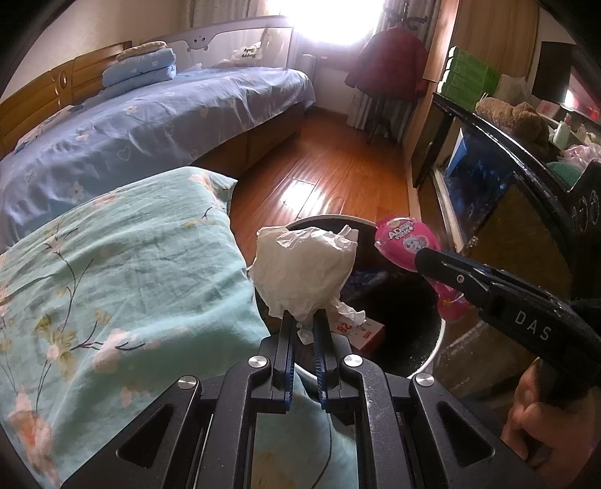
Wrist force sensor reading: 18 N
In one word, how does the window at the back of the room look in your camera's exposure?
Overexposed
Guess how far pixel (x=465, y=178) is from the lens. A rough figure will do.
60 cm or so.
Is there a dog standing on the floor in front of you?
No, there is no dog standing on the floor.
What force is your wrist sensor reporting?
My wrist force sensor is reporting 18 N.
Which object has the greater depth, the trash bin at (x=438, y=340) or pixel (x=210, y=371)?
Looks like the trash bin at (x=438, y=340).
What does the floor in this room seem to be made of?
The floor seems to be made of polished wood.
Which object has the greater depth, the red-and-white box at (x=359, y=331) or the crumpled tissue at (x=304, y=275)?
The red-and-white box lies farther out.
